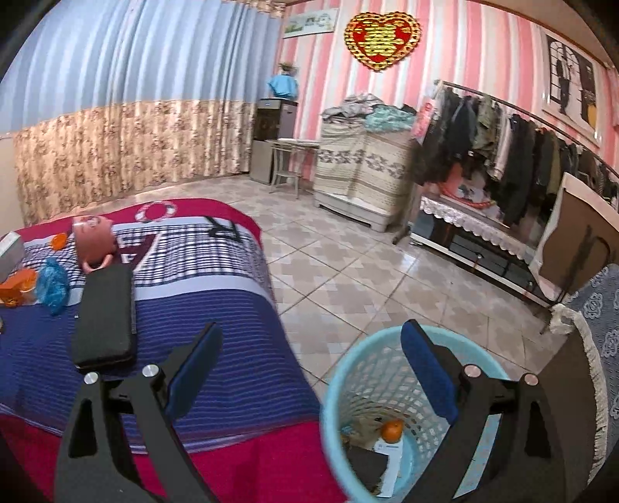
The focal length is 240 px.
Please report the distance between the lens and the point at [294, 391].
Depth: 187 mm.

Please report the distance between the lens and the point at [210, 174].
Depth: 2508 mm.

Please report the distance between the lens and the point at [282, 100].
Depth: 2196 mm.

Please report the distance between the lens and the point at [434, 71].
Depth: 1432 mm.

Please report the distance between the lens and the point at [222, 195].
Depth: 2095 mm.

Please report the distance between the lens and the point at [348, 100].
Depth: 1639 mm.

